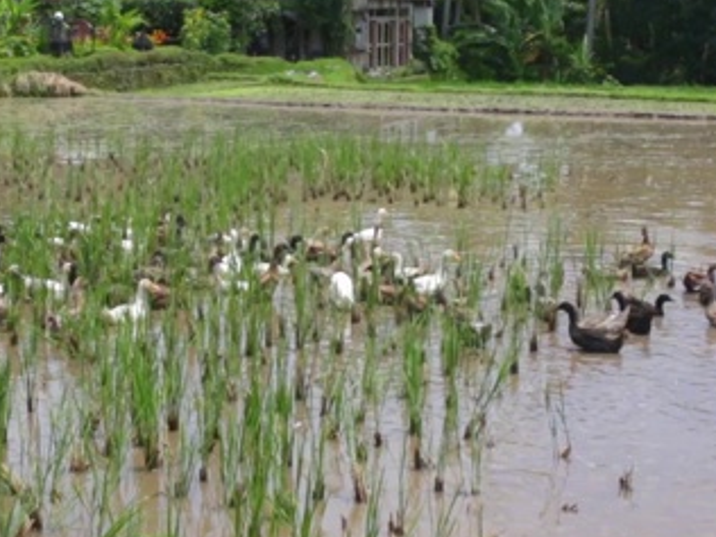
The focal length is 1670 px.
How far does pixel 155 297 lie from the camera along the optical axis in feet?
31.7

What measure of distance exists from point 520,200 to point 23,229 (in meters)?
6.09

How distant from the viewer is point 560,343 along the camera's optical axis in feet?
31.4

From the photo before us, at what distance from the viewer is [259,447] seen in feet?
19.5

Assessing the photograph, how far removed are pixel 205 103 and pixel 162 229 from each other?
17.0 meters

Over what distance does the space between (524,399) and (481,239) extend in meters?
5.15

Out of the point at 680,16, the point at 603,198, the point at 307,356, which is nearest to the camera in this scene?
the point at 307,356

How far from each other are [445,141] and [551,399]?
14089mm

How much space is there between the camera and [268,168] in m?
15.6

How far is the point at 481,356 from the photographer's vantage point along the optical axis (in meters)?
8.96

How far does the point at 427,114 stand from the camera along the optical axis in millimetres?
27667

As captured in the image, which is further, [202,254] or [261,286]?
[202,254]

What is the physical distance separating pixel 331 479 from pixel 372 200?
864 centimetres

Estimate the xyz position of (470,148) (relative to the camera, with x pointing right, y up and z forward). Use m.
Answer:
(1.41, 1.52, 21.33)

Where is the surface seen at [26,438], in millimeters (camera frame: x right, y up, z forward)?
(-1470, -754, 7328)

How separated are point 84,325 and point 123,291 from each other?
1.28m

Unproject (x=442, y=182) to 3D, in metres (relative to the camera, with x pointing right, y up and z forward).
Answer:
(0.78, 0.80, 15.57)

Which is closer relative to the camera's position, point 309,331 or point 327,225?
point 309,331

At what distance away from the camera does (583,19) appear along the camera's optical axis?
4119 cm

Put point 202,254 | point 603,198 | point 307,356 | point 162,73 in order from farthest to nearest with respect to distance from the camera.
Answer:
point 162,73 → point 603,198 → point 202,254 → point 307,356

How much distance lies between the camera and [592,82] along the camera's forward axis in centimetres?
3710

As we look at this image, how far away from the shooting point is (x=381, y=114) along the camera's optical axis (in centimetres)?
2747

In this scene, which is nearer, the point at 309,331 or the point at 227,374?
the point at 227,374
